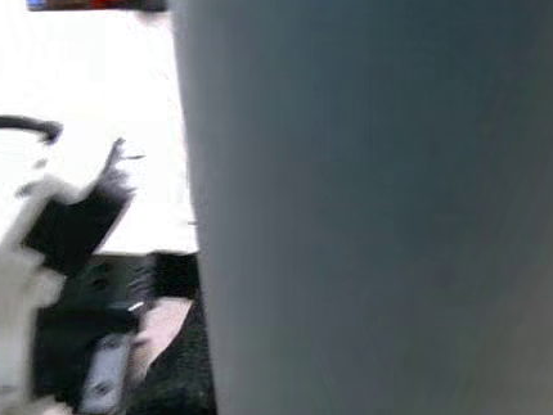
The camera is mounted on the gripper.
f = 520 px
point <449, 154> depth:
41 millimetres
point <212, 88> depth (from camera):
48 millimetres
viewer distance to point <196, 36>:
48 millimetres
